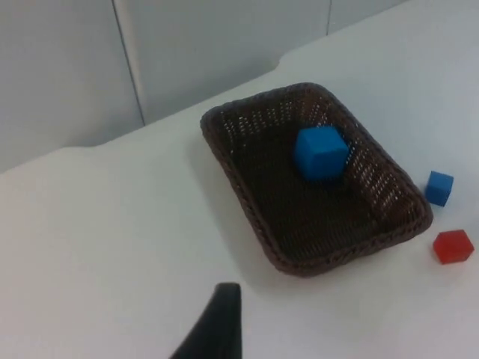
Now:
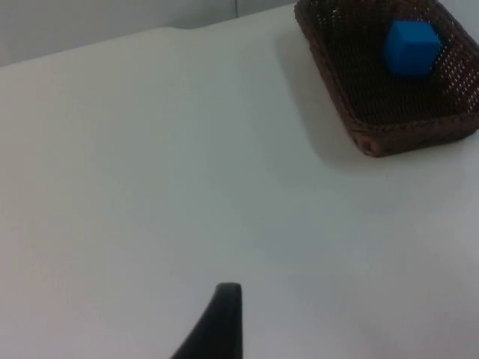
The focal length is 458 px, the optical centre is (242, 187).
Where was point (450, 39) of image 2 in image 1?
[357, 141]
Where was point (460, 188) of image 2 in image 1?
[392, 302]
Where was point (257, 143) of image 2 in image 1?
[182, 281]
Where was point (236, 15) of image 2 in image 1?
[142, 122]
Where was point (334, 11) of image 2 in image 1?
[240, 118]
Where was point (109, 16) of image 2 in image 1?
[0, 150]
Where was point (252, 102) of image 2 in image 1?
[171, 228]
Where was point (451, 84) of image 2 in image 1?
[365, 185]
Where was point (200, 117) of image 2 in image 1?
[117, 256]
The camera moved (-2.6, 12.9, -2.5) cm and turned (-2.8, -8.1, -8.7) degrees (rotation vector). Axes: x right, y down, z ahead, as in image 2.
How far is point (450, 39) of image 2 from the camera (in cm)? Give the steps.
Match in image 1: (357, 141)
Lens distortion: small
Corrected for the turn = (357, 141) rotated by (2.8, 8.1, 8.7) degrees = (437, 140)
Disparity in y = 140 - 39 = 101 px
Pixels from centre = 140 - 187 = -47 px
Depth = (focal length × move down - pixels from centre × move ahead) / disparity = (458 × 12.9 - (-47) × (-2.5)) / 101 = (5908.2 - 117.5) / 101 = 5790.7 / 101 = 57.3 cm
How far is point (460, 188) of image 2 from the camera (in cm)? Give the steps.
Match in image 1: (392, 302)
Lens distortion: small
Corrected for the turn = (392, 302) rotated by (2.8, 8.1, 8.7) degrees = (446, 311)
Disparity in y = 311 - 188 = 123 px
Pixels from centre = 311 - 187 = 124 px
Depth = (focal length × move down - pixels from centre × move ahead) / disparity = (458 × 12.9 - 124 × (-2.5)) / 123 = (5908.2 - (-310)) / 123 = 6218.2 / 123 = 50.6 cm
